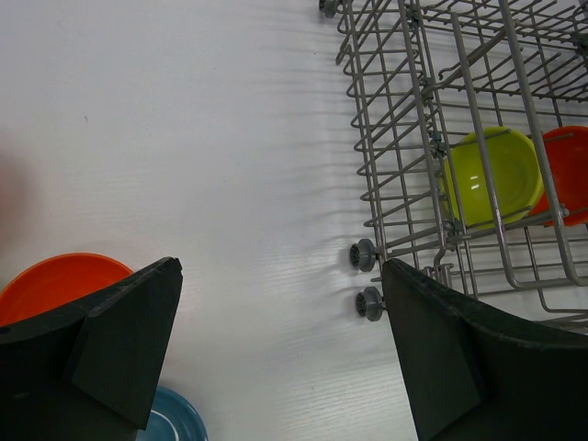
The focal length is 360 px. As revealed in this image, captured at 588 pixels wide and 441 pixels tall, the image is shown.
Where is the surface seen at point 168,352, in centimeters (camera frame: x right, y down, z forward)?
(-11.8, 11.7, 32.9)

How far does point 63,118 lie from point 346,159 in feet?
0.99

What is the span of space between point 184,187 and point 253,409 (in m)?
0.23

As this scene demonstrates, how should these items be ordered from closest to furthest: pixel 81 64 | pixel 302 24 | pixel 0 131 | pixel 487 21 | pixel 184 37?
1. pixel 0 131
2. pixel 81 64
3. pixel 184 37
4. pixel 302 24
5. pixel 487 21

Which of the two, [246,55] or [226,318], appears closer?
[226,318]

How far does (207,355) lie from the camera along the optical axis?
338 mm

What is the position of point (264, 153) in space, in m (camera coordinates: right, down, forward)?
(-0.036, -0.080, 0.403)

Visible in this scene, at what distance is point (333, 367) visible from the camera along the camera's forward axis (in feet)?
1.21

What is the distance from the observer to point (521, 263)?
1.426ft

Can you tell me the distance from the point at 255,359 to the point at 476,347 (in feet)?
1.00

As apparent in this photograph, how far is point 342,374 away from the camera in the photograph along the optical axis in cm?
36.8

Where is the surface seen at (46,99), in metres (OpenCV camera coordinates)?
(-0.248, -0.125, 0.352)

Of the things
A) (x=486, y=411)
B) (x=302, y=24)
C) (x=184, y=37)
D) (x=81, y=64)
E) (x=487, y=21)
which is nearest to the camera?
(x=486, y=411)

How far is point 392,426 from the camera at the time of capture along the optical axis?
0.37 metres

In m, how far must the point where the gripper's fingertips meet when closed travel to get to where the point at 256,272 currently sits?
0.23

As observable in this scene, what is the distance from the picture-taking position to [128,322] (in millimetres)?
103

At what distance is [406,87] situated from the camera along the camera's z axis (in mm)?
451

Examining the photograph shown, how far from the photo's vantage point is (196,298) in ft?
1.14

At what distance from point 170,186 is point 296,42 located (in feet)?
0.80

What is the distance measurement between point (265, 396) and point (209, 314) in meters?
0.10

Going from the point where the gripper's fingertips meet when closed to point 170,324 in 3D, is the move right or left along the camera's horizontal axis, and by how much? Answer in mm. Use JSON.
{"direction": "left", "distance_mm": 43}

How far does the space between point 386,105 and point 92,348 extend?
1.385 feet

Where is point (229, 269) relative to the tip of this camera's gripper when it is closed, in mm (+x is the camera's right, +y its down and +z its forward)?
(-62, 28, 213)

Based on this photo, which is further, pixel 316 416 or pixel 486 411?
pixel 316 416

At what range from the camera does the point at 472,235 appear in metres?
0.23

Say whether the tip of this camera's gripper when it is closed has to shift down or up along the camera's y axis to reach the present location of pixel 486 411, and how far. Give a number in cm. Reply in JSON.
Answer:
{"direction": "down", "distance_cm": 2.1}

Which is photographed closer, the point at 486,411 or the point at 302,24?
the point at 486,411
